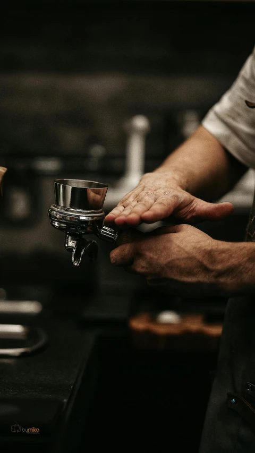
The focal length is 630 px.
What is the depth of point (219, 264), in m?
0.787
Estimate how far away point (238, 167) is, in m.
1.084
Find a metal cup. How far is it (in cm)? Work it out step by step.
Pixel: (79, 194)
Edge pixels: (54, 192), (104, 197)
Span in the image = √((104 − 54)² + (197 − 192)²) = 50 px
True span ≈ 6.3 cm
Distance = focal length × true span / span in the image = 630 × 6.3 / 50 = 79.4 cm
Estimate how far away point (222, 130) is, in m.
1.057
